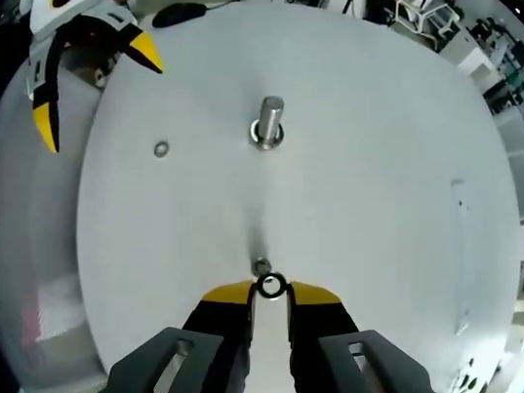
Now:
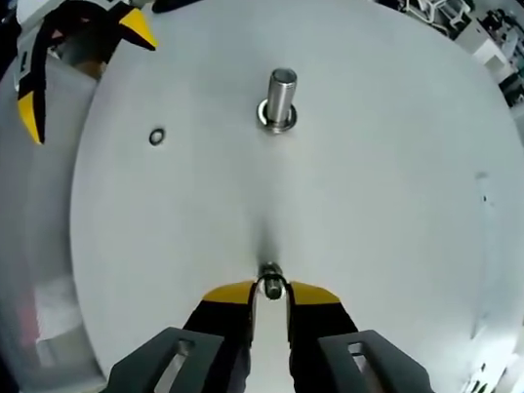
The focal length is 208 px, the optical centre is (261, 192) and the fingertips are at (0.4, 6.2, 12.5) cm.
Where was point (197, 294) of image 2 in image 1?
[196, 295]
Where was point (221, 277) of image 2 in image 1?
[218, 278]
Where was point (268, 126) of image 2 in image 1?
[259, 142]
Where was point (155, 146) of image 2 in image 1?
[159, 158]
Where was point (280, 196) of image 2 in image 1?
[270, 205]
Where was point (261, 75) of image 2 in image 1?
[253, 95]
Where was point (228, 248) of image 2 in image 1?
[225, 251]
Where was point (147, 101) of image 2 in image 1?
[151, 116]
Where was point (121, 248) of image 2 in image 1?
[126, 250]
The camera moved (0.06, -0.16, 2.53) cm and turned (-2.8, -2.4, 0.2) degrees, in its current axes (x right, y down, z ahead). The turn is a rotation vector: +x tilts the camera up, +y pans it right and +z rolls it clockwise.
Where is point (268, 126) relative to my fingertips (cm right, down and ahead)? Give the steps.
Same point in image 1: (259, 142)
Lens distortion: small
With the camera's turn undone = (259, 142) rotated by (2.8, 2.4, -0.2) degrees = (268, 131)
Parallax in y = 131 − 126 = 5 px, too small to triangulate
Depth ≈ 17.5 cm
Right of the camera ≈ 0.6 cm
Down from the camera ≈ -5.8 cm
Offset = (right, down, depth) − fingertips = (0.6, -5.8, 17.5) − (0.4, 6.2, 12.5) = (0.2, -12.0, 5.0) cm
Is that point where the fingertips would close? no
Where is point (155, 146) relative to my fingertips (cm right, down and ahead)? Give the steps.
Same point in image 1: (159, 158)
Lens distortion: significant, but it mostly cancels in the depth
With the camera's turn undone = (159, 158) rotated by (2.8, 2.4, -0.2) degrees = (169, 149)
Parallax in x = 169 − 155 = 14 px
Pixels from centre = 169 − 261 = -92 px
Depth = (focal length × move right − pixels from centre × move ahead) / parallax = (208 × 0.06 − (-92) × 2.53) / 14 = (12.48 − (-232.76)) / 14 = 245.24 / 14 = 17.5 cm
Right of the camera ≈ -10.1 cm
Down from the camera ≈ -4.4 cm
Offset = (right, down, depth) − fingertips = (-10.1, -4.4, 17.5) − (0.4, 6.2, 12.5) = (-10.5, -10.6, 5.0) cm
Is that point where the fingertips would close? no
